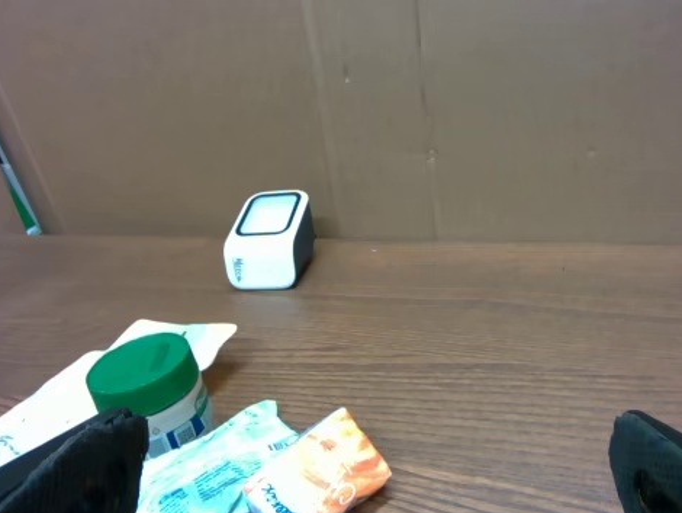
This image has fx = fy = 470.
Question: Suppose the packet located at column 328, row 473 and the green-lidded jar swapped positions. From the camera's view, which side of the packet located at column 328, row 473 would the green-lidded jar sit on, right or left?
Answer: Right

Question: To nudge the green-lidded jar with the gripper, which way should the gripper head, right or left, from the camera's view?
Answer: Left

Question: In standard image coordinates, where y grows downward, which of the packet located at column 328, row 473 or the green-lidded jar has the smaller y value?
Answer: The green-lidded jar

